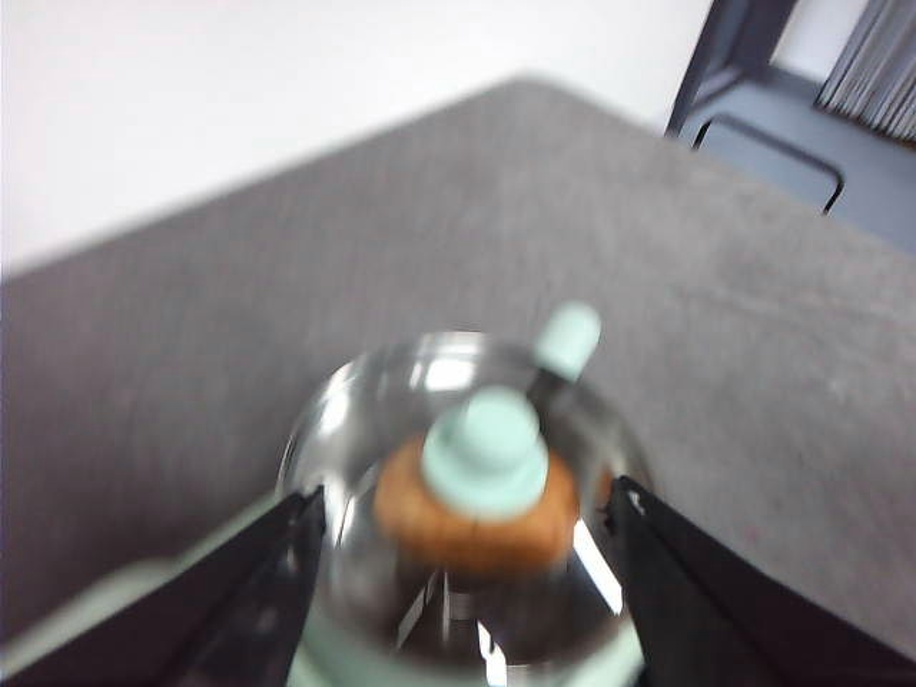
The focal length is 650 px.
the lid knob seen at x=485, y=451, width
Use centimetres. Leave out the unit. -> 4.8
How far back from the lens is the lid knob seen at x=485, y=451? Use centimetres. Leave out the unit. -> 23.0
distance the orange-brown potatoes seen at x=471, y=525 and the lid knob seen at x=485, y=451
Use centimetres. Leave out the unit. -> 4.0
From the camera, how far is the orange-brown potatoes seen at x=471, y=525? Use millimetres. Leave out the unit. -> 253
